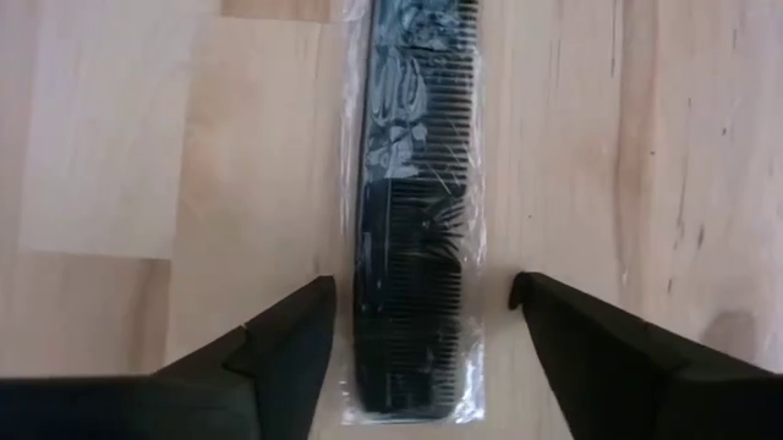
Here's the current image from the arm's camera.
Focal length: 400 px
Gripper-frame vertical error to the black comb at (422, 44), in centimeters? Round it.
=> Up: 6 cm.
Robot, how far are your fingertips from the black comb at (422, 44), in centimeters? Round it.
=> 6 cm.
